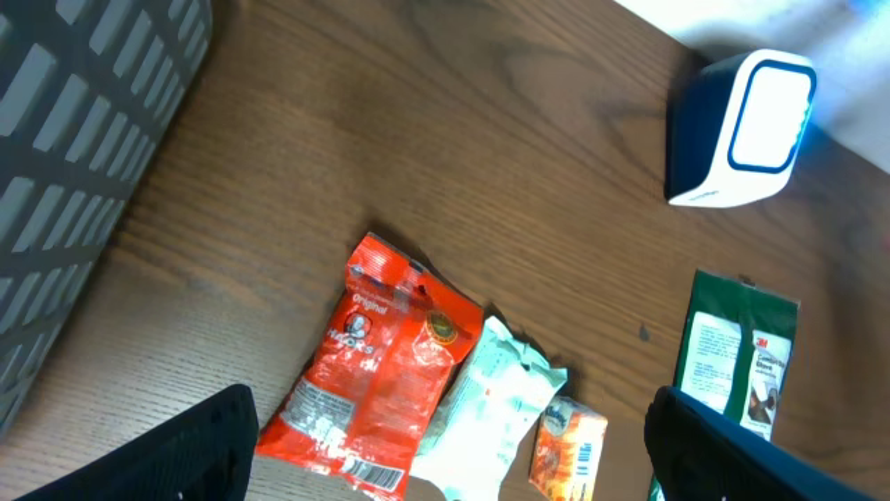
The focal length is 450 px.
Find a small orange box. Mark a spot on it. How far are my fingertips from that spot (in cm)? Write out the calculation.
Where the fingertips would meet: pixel (443, 411), depth: about 9.5 cm
Small orange box: pixel (573, 425), depth: about 33.5 cm
Forward = object depth - fingertip depth = 33.5 - 9.5 = 24.0 cm
Right of the fingertips: about 9.4 cm
Down from the fingertips: about 9.5 cm
Distance = sqrt(forward^2 + right^2 + down^2) = sqrt(24.0^2 + 9.4^2 + 9.5^2) = 27.5 cm
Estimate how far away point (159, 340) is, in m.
0.294
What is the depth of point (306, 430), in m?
0.292
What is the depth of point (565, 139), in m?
0.389
